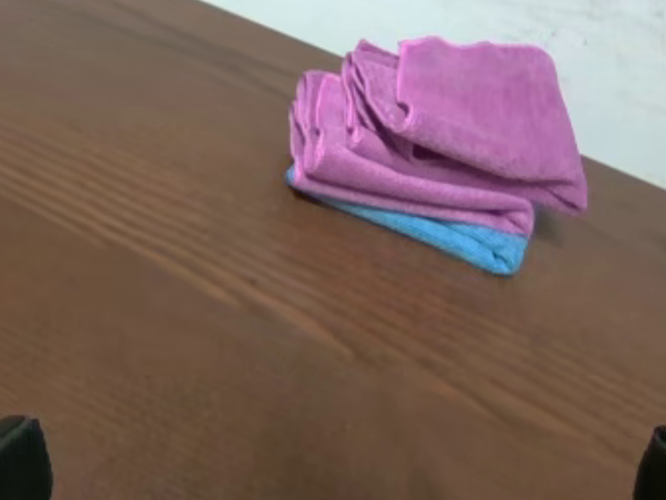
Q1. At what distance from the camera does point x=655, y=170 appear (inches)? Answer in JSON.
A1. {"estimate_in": 23.7}

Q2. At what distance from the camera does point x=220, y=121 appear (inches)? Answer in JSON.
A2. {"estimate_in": 18.2}

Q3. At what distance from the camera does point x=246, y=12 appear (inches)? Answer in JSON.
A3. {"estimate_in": 25.1}

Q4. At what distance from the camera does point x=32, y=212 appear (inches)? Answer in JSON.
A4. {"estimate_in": 13.3}

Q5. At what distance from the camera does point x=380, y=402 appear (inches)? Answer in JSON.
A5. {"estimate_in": 12.0}

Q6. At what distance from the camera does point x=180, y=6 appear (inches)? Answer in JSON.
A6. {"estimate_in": 23.6}

